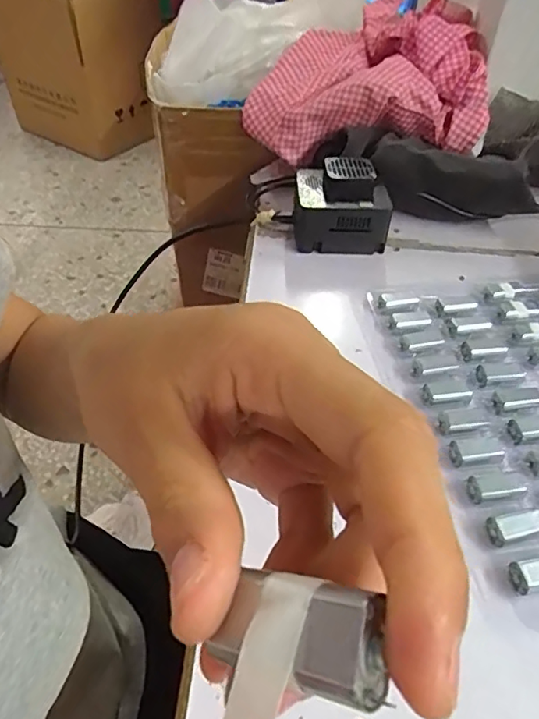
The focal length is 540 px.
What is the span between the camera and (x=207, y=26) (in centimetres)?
62.5

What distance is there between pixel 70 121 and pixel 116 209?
496mm

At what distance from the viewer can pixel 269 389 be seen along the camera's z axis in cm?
11.1

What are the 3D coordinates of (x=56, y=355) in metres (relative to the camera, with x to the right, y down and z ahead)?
(-0.117, -0.002, 0.297)

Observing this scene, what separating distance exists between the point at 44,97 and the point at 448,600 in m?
2.420

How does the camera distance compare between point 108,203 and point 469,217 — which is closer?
point 469,217

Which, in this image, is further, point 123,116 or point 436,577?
point 123,116

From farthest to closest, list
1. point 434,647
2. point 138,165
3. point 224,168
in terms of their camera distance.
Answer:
point 138,165 → point 224,168 → point 434,647

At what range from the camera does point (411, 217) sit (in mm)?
523

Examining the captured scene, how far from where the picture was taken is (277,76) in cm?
55.9

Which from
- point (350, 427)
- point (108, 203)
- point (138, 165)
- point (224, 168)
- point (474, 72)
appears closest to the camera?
point (350, 427)

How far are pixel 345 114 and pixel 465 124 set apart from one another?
12.5 cm

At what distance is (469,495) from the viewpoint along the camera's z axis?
299 mm

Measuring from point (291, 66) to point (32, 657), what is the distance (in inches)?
22.39

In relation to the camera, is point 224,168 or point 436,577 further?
point 224,168

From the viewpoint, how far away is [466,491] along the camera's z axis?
0.985 ft

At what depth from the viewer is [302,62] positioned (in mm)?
575

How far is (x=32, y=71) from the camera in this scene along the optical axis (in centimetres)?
205.7

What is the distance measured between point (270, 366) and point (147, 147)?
2.274m

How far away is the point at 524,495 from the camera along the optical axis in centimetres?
29.6

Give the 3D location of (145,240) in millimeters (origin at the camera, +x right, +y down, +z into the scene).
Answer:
(-420, -403, 1822)

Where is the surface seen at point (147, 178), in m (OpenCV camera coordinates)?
(-0.458, -0.678, 2.009)

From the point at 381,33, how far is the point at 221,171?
0.723ft
